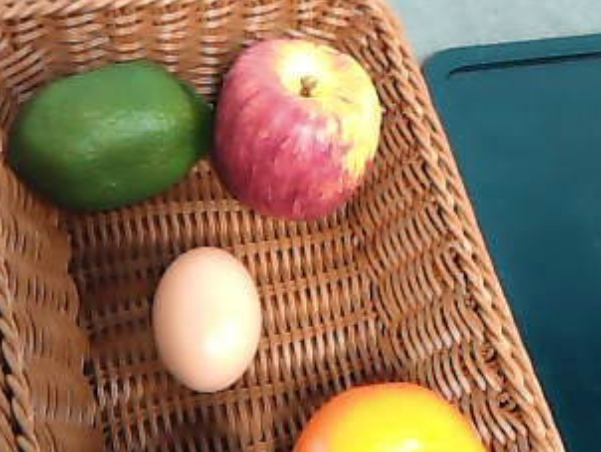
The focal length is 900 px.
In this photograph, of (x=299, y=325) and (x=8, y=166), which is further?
(x=299, y=325)

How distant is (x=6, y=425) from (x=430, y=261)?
0.180 metres

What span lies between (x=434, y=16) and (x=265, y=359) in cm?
22.8

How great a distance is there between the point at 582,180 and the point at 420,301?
140 millimetres

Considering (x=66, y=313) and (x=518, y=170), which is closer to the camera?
(x=66, y=313)

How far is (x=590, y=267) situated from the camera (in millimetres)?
449

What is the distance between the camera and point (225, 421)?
0.372 m

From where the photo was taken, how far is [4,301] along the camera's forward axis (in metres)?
0.323

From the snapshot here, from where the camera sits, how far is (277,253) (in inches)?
16.21

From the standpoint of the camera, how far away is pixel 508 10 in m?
0.519

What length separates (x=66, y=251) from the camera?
15.30 inches

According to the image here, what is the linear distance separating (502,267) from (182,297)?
168 millimetres

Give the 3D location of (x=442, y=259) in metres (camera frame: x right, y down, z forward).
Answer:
(0.060, 0.014, 0.378)

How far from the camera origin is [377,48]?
1.363ft

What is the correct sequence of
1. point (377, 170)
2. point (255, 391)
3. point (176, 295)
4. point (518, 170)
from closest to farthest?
point (176, 295) → point (255, 391) → point (377, 170) → point (518, 170)

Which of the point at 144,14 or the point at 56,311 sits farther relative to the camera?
the point at 144,14

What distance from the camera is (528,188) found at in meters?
0.463

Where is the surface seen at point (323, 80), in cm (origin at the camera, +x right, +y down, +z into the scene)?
(1.0, -5.9, 37.5)

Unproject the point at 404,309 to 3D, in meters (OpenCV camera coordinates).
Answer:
(0.046, 0.037, 0.394)

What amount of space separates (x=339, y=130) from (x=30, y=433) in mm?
163

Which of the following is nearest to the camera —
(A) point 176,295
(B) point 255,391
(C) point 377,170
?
(A) point 176,295

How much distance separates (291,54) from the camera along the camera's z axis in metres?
0.380

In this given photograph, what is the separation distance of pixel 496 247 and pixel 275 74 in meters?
0.148
